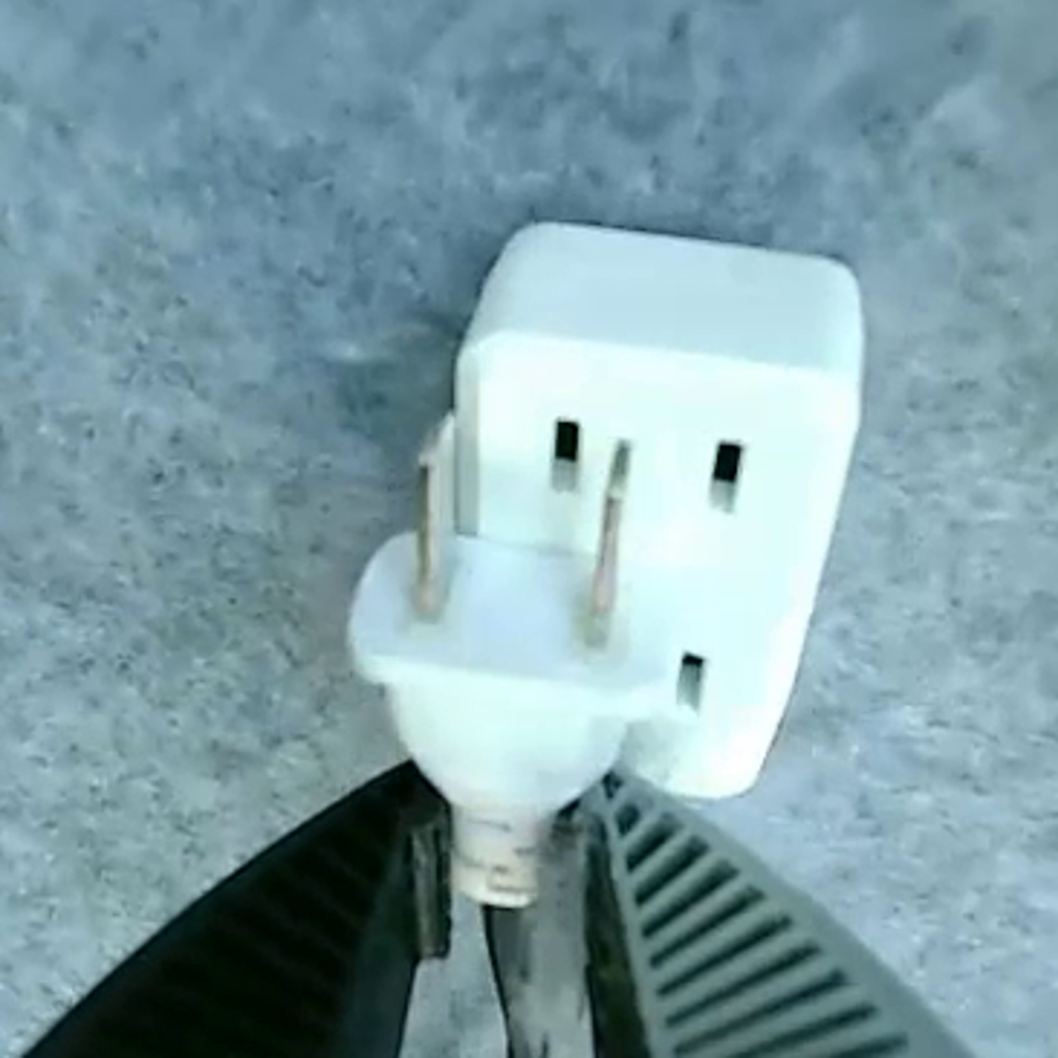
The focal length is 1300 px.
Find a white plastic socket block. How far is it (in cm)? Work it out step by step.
Pixel: (712, 354)
Endpoints: (458, 486), (830, 536)
Apparent span = sqrt((830 - 458)**2 + (536 - 486)**2) = 375 px
Real span ~ 3.1 cm
Depth = focal length * real span / apparent span = 1300 * 3.1 / 375 = 10.7 cm
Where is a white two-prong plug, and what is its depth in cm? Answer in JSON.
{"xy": [518, 657], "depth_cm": 10.6}
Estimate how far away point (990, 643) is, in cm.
12.2
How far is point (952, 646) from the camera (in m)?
0.123
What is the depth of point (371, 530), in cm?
13.0
